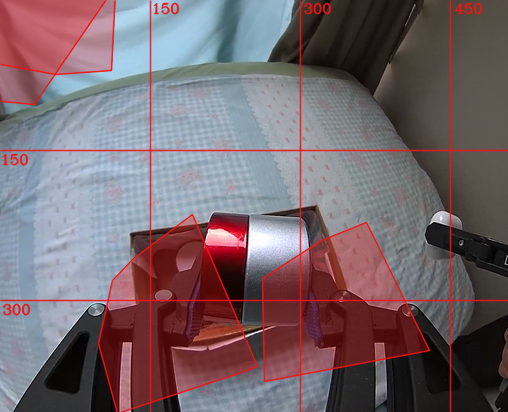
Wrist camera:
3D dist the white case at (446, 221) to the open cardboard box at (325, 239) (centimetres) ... 23.3
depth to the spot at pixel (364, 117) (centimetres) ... 65.4
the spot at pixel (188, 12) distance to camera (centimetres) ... 58.5
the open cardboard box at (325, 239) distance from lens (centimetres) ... 37.2
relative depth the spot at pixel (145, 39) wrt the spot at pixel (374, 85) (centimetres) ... -21.6
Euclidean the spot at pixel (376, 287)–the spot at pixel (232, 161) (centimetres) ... 42.6
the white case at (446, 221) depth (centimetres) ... 14.6
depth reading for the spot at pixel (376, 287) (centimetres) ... 43.9
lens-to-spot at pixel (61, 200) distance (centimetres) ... 38.8
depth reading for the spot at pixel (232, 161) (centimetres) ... 50.1
